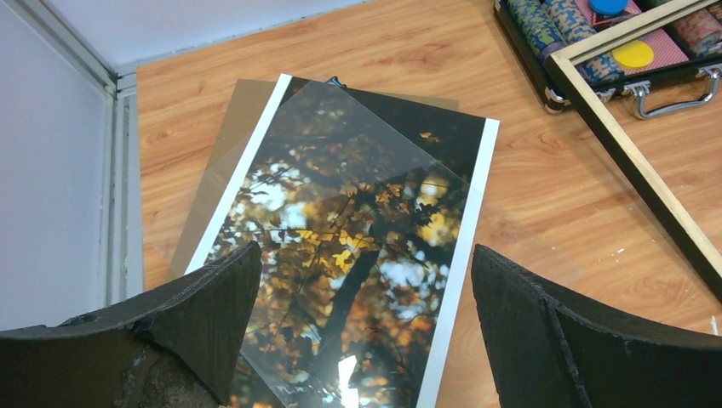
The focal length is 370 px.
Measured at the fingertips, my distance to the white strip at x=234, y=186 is 34 cm.
